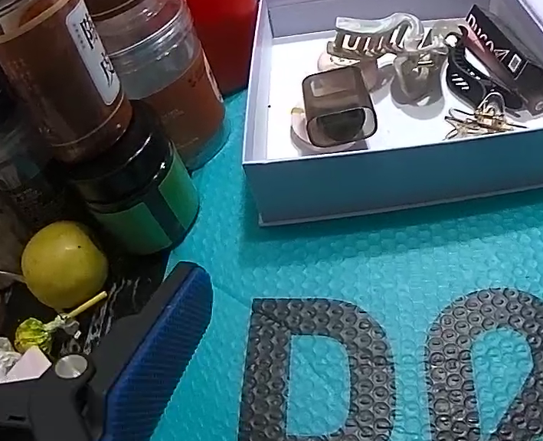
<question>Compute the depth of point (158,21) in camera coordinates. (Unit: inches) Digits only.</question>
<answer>11.2</answer>
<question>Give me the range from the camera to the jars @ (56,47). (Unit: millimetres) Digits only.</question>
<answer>215</answer>
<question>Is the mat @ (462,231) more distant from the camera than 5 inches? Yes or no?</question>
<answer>yes</answer>
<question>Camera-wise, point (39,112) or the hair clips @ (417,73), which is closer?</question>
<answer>point (39,112)</answer>
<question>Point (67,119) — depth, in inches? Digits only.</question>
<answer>9.7</answer>
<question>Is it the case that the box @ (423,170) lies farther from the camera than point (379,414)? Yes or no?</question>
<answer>yes</answer>
